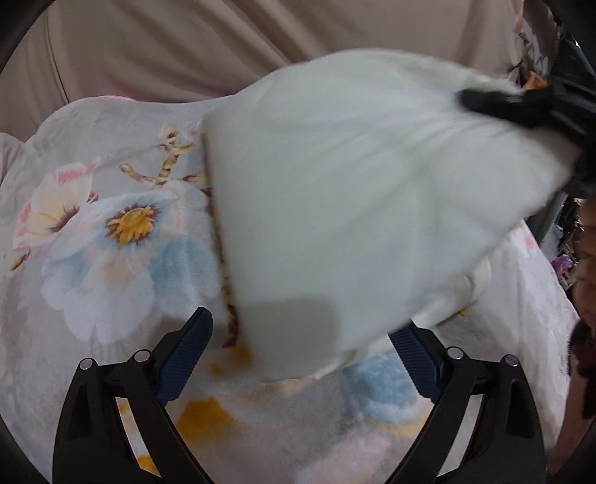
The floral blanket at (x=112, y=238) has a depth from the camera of 7.6 inches.
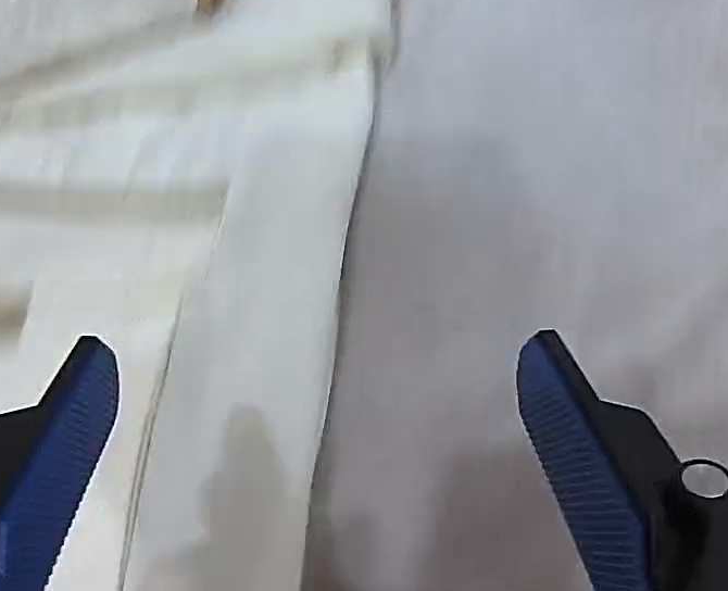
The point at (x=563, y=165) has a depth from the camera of 9.2 inches.
